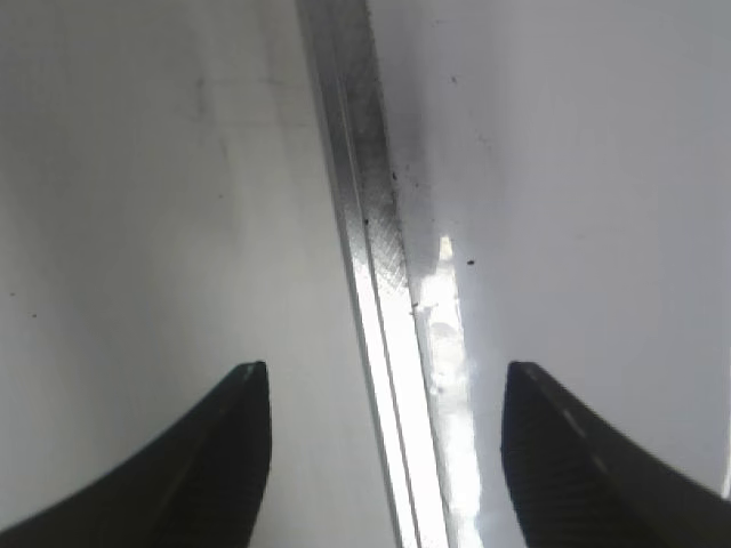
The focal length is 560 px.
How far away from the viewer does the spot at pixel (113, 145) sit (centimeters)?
16.6 cm

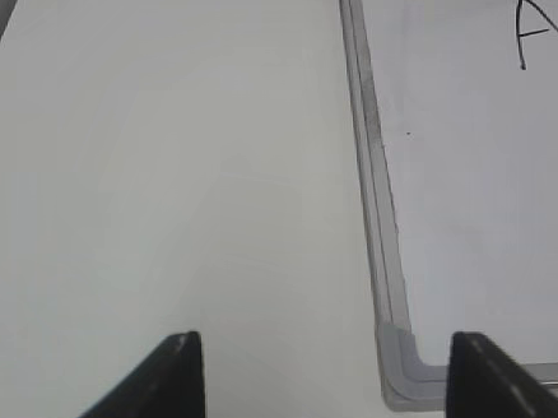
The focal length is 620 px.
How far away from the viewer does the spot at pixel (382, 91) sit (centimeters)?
50.3 cm

